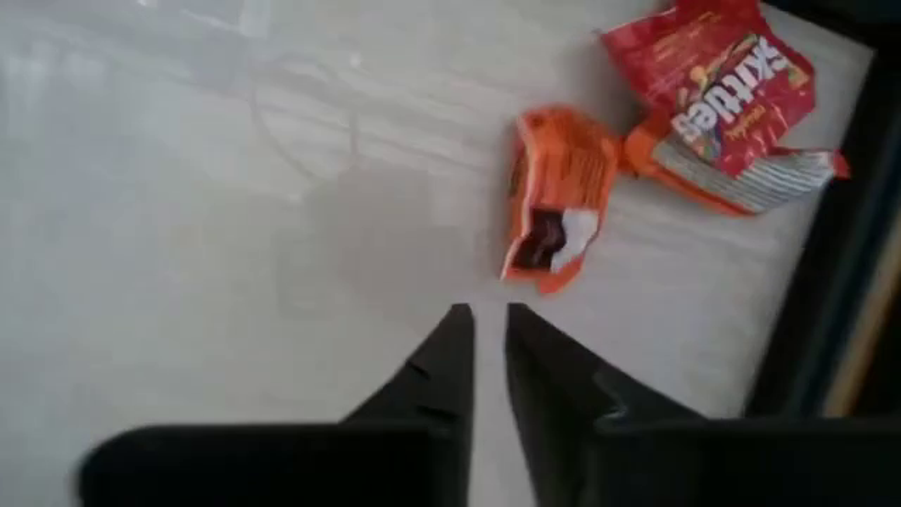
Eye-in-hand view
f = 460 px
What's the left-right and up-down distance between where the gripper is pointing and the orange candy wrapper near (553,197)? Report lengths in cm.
Right by 2.6 centimeters and up by 1.7 centimeters.
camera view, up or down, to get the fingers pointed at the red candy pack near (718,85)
Up.
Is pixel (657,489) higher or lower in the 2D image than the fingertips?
Lower.
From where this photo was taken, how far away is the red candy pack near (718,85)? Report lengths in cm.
16.5 centimeters.
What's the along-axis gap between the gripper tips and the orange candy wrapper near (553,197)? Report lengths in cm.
6.2 centimeters.
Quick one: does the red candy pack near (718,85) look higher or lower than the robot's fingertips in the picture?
Higher.
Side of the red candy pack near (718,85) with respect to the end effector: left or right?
Right.
